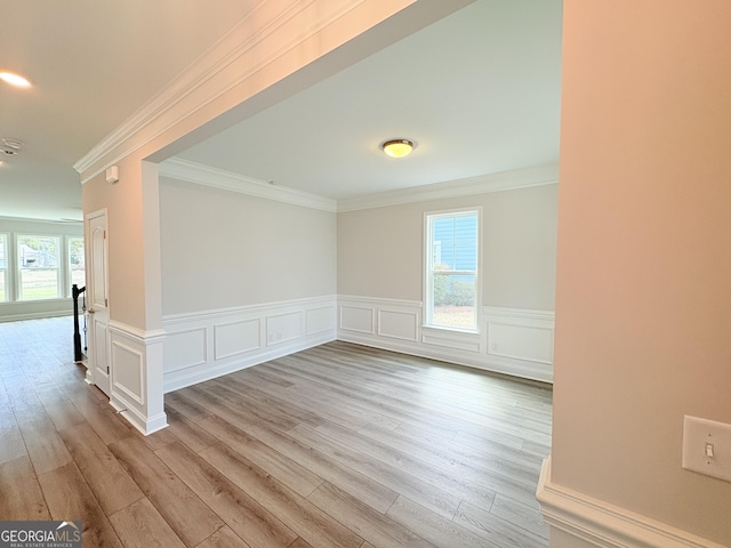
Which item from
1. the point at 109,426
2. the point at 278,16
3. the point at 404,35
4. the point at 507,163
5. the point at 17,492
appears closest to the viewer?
the point at 404,35

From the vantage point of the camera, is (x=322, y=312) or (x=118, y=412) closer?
(x=118, y=412)

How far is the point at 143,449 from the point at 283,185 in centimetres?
349

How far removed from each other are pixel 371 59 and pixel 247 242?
3.12 meters

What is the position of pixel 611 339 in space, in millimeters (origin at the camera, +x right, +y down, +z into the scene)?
(543, 145, 642)

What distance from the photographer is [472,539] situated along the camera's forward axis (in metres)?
1.58

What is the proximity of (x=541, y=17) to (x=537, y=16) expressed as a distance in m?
0.02

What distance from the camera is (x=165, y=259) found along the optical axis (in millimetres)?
3326

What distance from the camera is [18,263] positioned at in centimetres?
752

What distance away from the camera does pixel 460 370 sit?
13.3 feet

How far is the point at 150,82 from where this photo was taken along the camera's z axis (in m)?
1.92

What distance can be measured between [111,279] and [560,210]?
3.88 meters

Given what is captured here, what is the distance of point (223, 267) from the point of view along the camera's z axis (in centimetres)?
388

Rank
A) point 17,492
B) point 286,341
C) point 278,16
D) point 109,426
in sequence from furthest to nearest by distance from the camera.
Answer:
point 286,341
point 109,426
point 17,492
point 278,16

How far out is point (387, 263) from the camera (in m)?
4.96

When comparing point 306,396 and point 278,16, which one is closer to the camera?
point 278,16

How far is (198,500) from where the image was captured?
5.95 feet

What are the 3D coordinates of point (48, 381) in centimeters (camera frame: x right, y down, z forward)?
(-393, 134, 361)

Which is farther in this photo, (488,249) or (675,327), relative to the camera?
(488,249)

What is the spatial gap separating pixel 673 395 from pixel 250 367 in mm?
4367

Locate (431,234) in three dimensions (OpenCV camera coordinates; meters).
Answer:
(1.04, -0.62, 4.60)

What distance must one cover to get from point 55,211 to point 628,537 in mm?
9890

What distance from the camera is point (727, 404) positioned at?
0.54 meters
